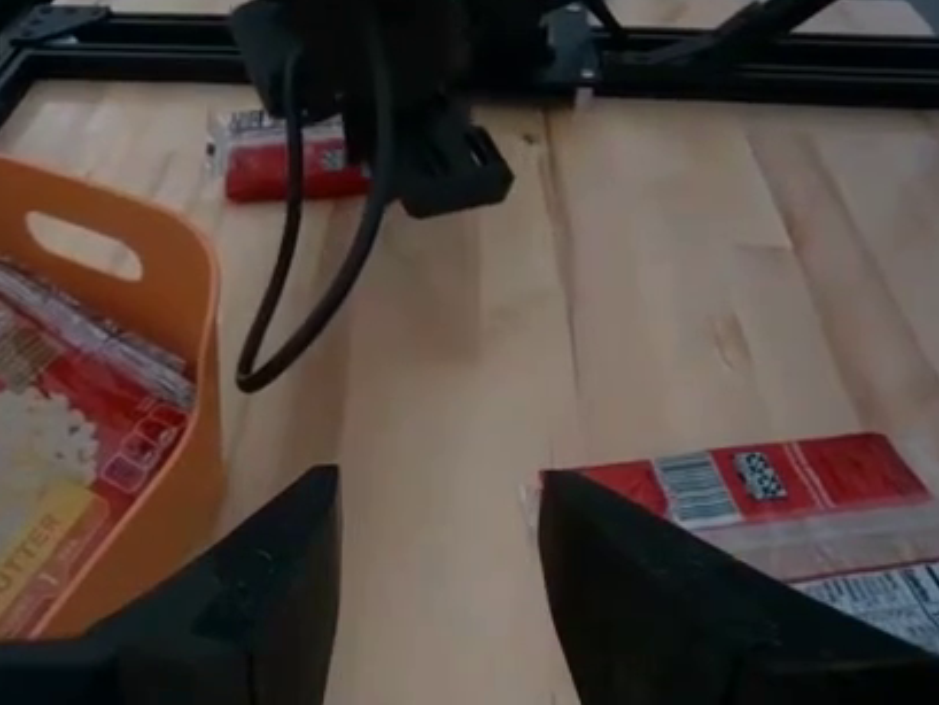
Operator: whats the distance to the central bag located at (x=804, y=520) from the gripper fingers
I need it in inches. Reply in plain English.
Robot: Right now, the central bag located at (x=804, y=520) is 10.3 inches from the gripper tips.
